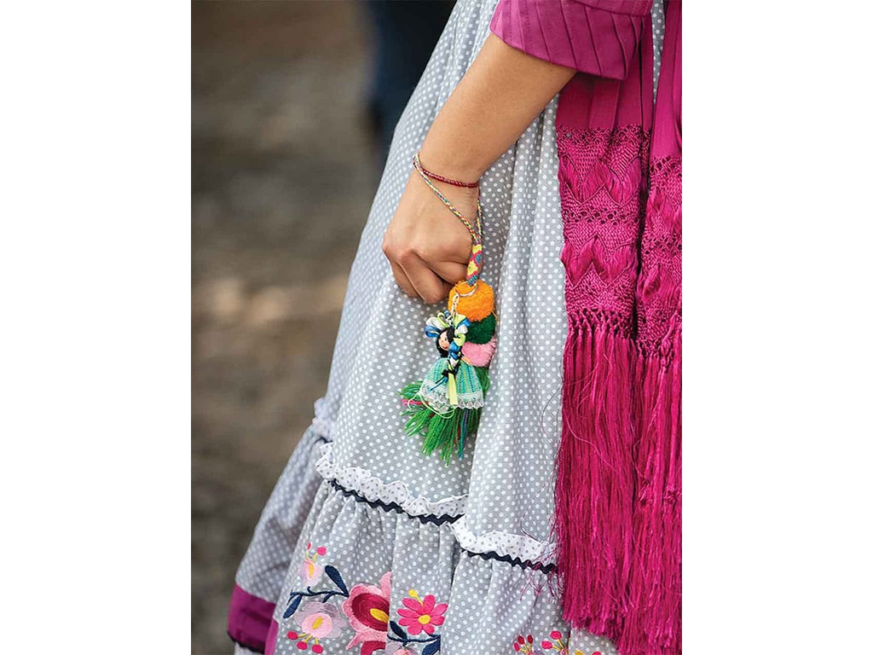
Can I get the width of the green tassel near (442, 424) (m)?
About 0.068 m.
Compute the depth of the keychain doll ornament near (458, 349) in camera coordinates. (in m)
About 1.264 m.
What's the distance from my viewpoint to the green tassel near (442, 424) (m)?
About 1.279 m.
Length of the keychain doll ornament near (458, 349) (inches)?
About 9.5 in.
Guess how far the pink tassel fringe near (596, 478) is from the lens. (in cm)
About 121.0 cm.
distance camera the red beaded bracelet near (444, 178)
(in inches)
About 49.5 in.
